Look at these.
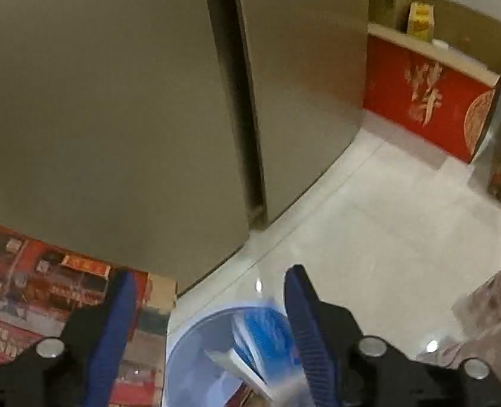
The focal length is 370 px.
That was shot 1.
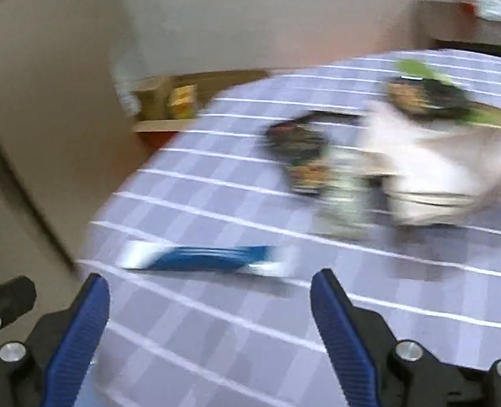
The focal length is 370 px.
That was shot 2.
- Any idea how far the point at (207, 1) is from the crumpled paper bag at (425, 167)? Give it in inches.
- 45.6 inches.
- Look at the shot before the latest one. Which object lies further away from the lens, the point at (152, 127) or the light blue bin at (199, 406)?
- The light blue bin at (199, 406).
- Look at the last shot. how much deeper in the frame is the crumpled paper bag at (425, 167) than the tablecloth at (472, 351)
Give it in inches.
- 2.5 inches.
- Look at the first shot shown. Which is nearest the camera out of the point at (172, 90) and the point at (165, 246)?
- The point at (172, 90).
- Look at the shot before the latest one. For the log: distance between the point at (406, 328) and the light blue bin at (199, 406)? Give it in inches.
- 19.1 inches.
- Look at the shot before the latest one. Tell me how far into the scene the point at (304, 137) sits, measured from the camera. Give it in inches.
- 33.1 inches.
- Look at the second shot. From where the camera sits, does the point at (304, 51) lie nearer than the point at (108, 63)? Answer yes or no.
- No.
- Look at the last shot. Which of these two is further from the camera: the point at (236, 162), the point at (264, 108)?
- The point at (264, 108).
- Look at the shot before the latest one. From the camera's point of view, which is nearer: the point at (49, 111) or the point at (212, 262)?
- The point at (49, 111).
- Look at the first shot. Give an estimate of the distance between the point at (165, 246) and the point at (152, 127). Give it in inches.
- 10.2 inches.
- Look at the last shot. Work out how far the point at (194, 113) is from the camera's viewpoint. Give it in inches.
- 49.1 inches.
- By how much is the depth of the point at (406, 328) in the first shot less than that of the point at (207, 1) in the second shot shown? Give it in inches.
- 14.3 inches.
